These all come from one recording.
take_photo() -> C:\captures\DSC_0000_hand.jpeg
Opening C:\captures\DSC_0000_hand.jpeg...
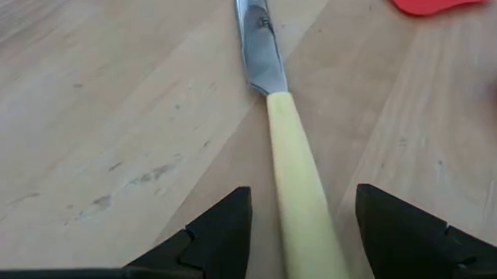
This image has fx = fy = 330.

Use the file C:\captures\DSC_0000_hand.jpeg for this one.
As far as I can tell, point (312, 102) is 5.4 inches from the camera.
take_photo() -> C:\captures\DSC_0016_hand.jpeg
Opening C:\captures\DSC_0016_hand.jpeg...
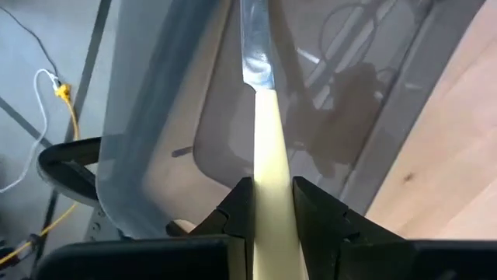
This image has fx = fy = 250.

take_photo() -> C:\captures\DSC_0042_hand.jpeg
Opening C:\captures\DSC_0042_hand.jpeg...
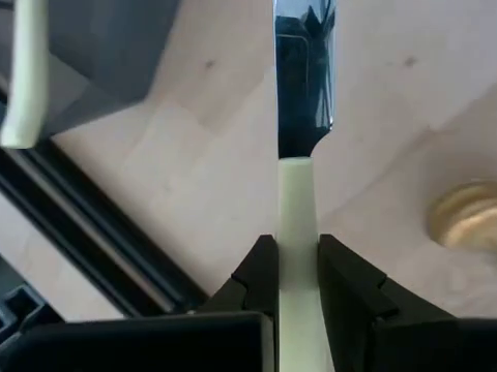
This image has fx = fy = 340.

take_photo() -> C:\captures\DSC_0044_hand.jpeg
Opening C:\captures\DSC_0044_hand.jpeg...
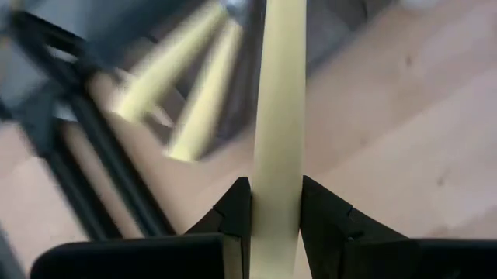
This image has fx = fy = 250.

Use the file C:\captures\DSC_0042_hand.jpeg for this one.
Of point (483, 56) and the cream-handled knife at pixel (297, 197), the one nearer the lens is the cream-handled knife at pixel (297, 197).
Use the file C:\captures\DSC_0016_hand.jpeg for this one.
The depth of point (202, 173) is 8.4 inches.
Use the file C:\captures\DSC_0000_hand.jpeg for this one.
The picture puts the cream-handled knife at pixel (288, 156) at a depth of 4.5 inches.
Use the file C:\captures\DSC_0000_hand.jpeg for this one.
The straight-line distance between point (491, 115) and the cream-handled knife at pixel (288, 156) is 3.7 inches.
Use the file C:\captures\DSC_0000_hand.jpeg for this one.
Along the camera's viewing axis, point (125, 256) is 4.1 inches out.
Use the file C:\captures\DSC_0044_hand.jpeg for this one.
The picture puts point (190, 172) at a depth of 9.5 inches.
